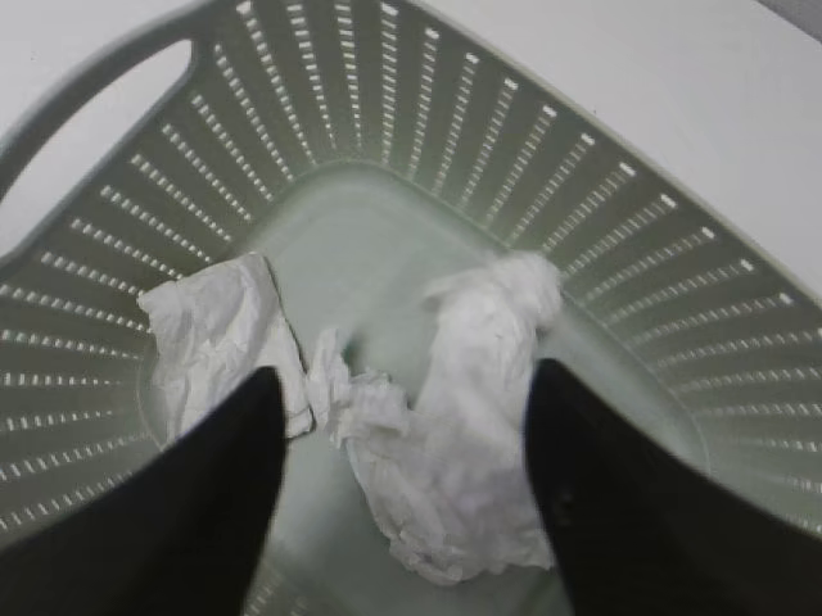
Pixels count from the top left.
Move the jaws to point at the basket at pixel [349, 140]: how far each way?
Answer:
1.6 cm to the left, 3.2 cm up
how far in front of the tool tip is the basket, along the approach
Answer:
Around 10.5 cm
